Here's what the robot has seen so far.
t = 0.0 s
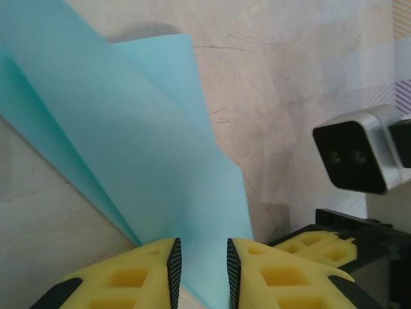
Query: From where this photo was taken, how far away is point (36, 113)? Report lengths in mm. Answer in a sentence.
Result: Looking through the camera, point (36, 113) is about 70 millimeters away.
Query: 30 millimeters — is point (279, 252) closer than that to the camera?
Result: no
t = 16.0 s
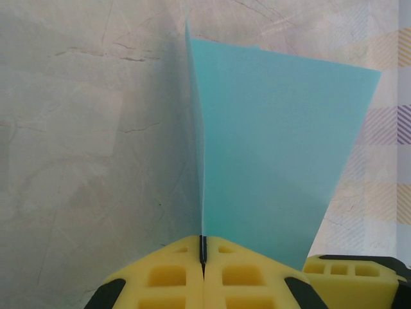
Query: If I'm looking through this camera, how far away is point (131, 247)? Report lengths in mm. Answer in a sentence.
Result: Along the camera's viewing axis, point (131, 247) is 96 millimeters out.
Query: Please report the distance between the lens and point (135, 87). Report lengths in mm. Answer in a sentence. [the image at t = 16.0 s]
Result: In camera coordinates, point (135, 87) has a depth of 97 millimeters.
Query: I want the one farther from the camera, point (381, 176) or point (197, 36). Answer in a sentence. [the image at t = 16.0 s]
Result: Depth comparison of point (381, 176) and point (197, 36): the farther is point (381, 176).
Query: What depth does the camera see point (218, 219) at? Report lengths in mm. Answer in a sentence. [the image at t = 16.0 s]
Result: The range from the camera to point (218, 219) is 127 millimeters.
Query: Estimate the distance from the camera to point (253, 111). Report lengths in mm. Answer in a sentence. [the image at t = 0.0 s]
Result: Relative to the camera, point (253, 111) sits at a depth of 145 millimeters.
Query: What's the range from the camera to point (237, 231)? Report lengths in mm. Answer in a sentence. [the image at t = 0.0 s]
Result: The distance between the lens and point (237, 231) is 133 millimeters.
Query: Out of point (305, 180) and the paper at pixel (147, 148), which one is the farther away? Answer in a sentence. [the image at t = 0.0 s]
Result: For point (305, 180) versus the paper at pixel (147, 148), the deeper object is point (305, 180).
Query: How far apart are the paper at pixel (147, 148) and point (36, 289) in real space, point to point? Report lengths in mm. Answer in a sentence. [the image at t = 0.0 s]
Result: The actual distance between the paper at pixel (147, 148) and point (36, 289) is close to 54 millimeters.
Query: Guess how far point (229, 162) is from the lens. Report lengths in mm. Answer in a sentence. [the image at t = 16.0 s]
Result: The scene depth at point (229, 162) is 128 millimeters.
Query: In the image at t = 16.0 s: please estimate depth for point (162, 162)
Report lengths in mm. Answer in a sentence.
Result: Point (162, 162) has a depth from the camera of 106 millimeters.
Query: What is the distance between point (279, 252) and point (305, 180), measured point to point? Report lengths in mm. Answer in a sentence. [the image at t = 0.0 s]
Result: The 3D distance between point (279, 252) and point (305, 180) comes to 130 millimeters.
